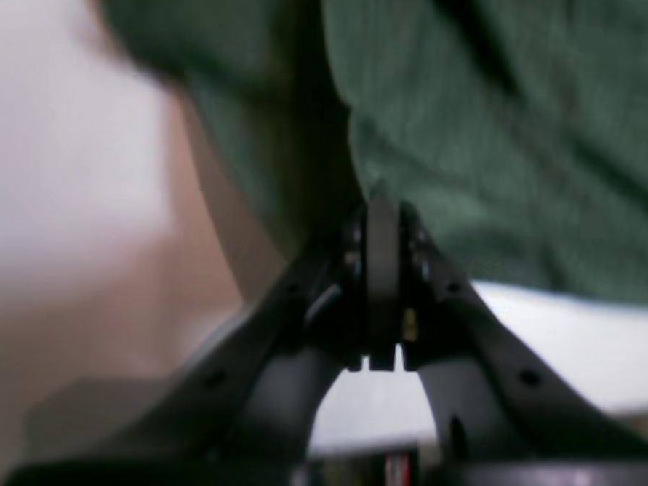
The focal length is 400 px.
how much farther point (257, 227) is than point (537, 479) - 133 millimeters
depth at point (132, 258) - 165 millimeters
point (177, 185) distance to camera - 167 millimeters
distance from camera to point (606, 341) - 178 millimeters
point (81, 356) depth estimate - 162 millimeters
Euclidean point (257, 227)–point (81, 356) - 81 millimeters
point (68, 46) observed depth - 167 millimeters
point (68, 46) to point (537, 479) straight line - 203 millimeters
